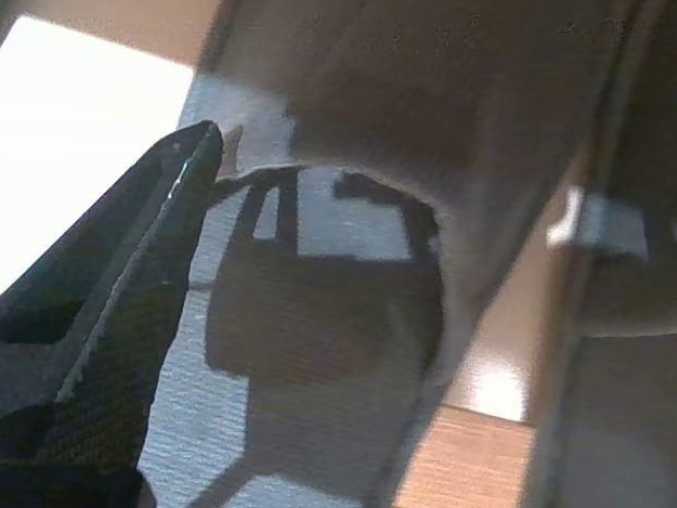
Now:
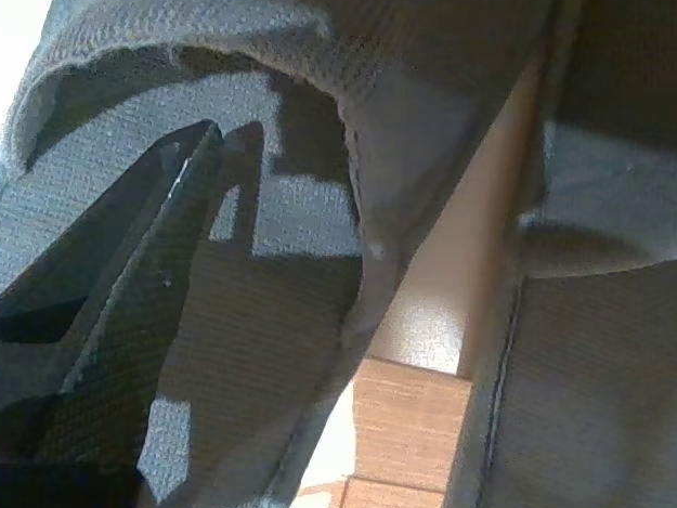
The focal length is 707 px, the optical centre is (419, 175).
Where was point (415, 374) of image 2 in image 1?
[478, 419]
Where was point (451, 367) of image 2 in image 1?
[515, 416]
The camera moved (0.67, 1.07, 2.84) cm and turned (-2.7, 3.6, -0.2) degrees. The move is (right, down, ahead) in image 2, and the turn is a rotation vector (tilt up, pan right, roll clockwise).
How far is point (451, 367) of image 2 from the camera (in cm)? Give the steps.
Same point in image 1: (515, 416)
Lens distortion: small
Corrected for the turn = (515, 416) rotated by (2.7, -3.6, 0.2) degrees = (468, 378)
Shift in x = 468 - 451 = 17 px
Pixels from centre = 468 - 419 = 49 px
Depth = (focal length * move right - pixels from centre * move ahead) / shift = (707 * 0.67 - 49 * 2.84) / 17 = (473.69 - 139.16) / 17 = 334.53 / 17 = 19.7 cm
